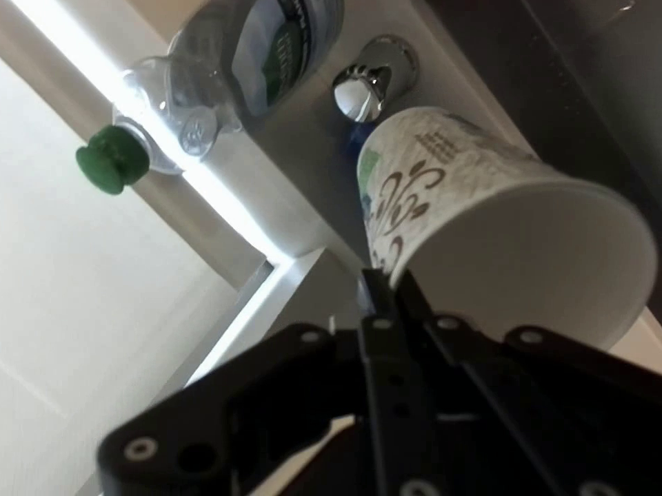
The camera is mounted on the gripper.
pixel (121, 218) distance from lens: 38.3 centimeters
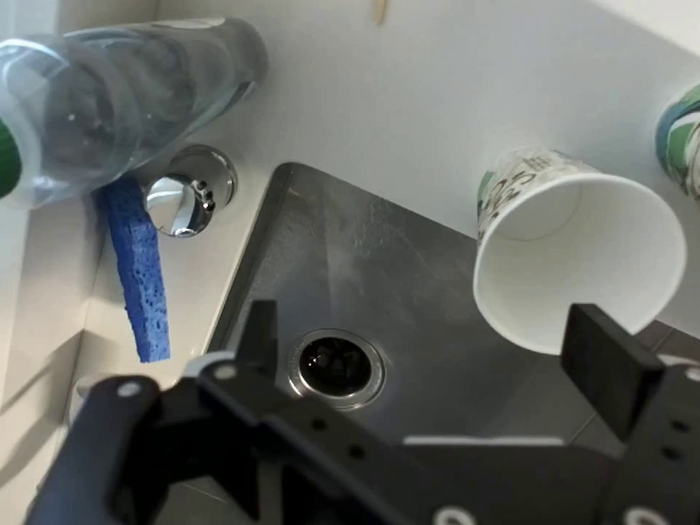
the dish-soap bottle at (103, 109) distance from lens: 16.7 centimeters
